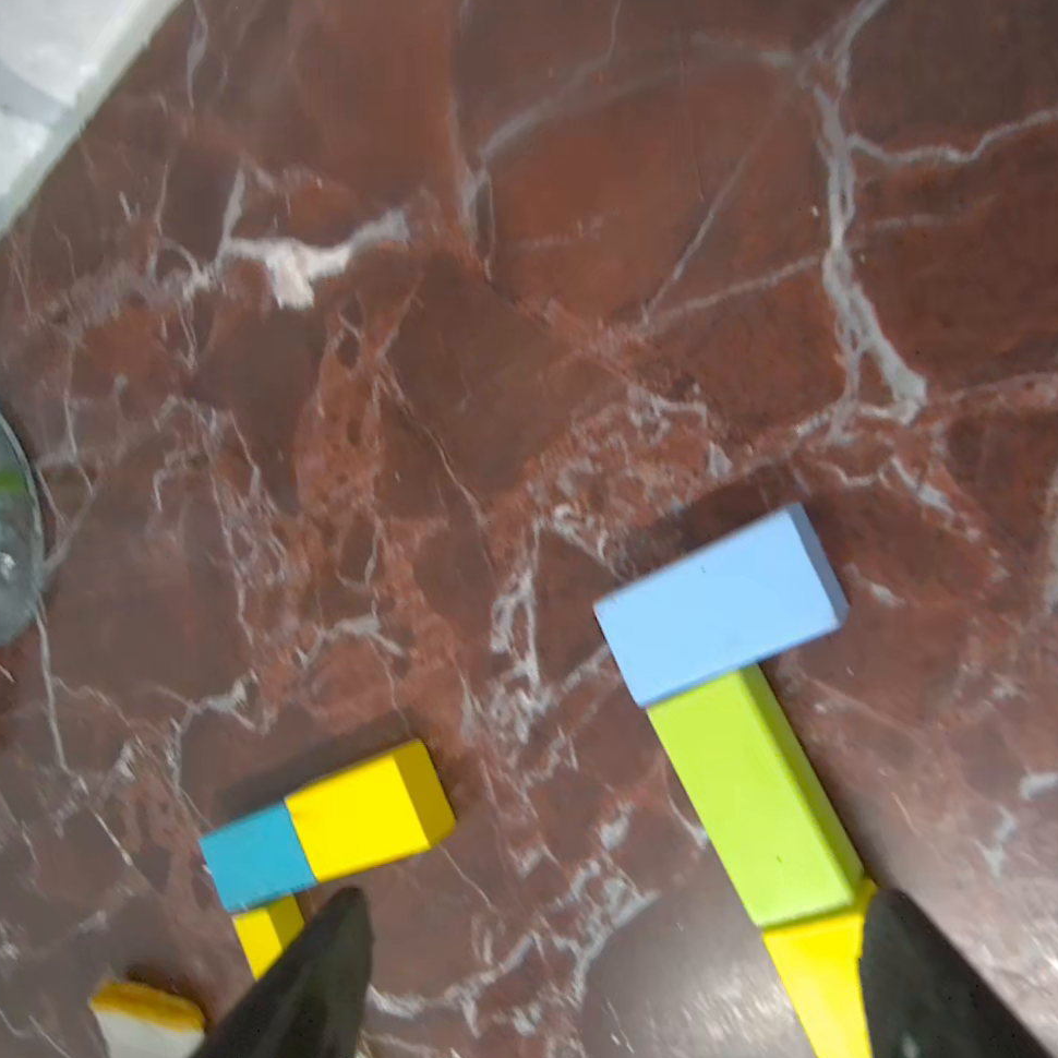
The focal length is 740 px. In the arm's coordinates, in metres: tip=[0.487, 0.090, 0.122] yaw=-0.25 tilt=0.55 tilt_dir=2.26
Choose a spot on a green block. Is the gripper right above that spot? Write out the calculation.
Green block: at (734, 752)
Going straight down, the gripper lands at: (807, 646)
Gap right in the picture ≈ -0.014 m
Gap up in the picture ≈ -0.024 m
Picture right, in the arm's axes = (cos(yaw), sin(yaw)) = (cos(-0.25), sin(-0.25)) = (0.969, -0.247)
Picture up, in the arm's axes = (-sin(yaw), cos(yaw)) = (0.247, 0.969)
Move = gap right * picture right + gap up * picture up = -0.014 * (0.969, -0.247) + (-0.024) * (0.247, 0.969) = (-0.019, -0.020) m
Goal = tip + move = (0.487, 0.090) + (-0.019, -0.020) = (0.468, 0.070) m
Length of the move = sqrt((-0.019)^2 + (-0.020)^2) = 0.028 m
Lined up (within 0.02 m)? 0.028 >= 0.02, so no
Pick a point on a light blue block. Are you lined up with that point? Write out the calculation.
Light blue block: at (748, 597)
Going straight down, the gripper lands at: (807, 646)
Gap right in the picture ≈ -0.012 m
Gap up in the picture ≈ 0.014 m
Picture right, in the arm's axes = (cos(yaw), sin(yaw)) = (cos(-0.25), sin(-0.25)) = (0.969, -0.247)
Picture up, in the arm's axes = (-sin(yaw), cos(yaw)) = (0.247, 0.969)
Move = gap right * picture right + gap up * picture up = -0.012 * (0.969, -0.247) + 0.014 * (0.247, 0.969) = (-0.008, 0.017) m
Goal = tip + move = (0.487, 0.090) + (-0.008, 0.017) = (0.479, 0.107) m
Length of the move = sqrt((-0.008)^2 + 0.017^2) = 0.019 m
Lined up (within 0.02 m)? 0.019 < 0.02, so yes
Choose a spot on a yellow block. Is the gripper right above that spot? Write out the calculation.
Yellow block: at (370, 815)
Going straight down, the gripper lands at: (807, 646)
Gap right in the picture ≈ -0.141 m
Gap up in the picture ≈ -0.074 m
Picture right, in the arm's axes = (cos(yaw), sin(yaw)) = (cos(-0.25), sin(-0.25)) = (0.969, -0.247)
Picture up, in the arm's axes = (-sin(yaw), cos(yaw)) = (0.247, 0.969)
Move = gap right * picture right + gap up * picture up = -0.141 * (0.969, -0.247) + (-0.074) * (0.247, 0.969) = (-0.155, -0.037) m
Goal = tip + move = (0.487, 0.090) + (-0.155, -0.037) = (0.332, 0.053) m
Length of the move = sqrt((-0.155)^2 + (-0.037)^2) = 0.159 m
Lined up (within 0.02 m)? 0.159 >= 0.02, so no
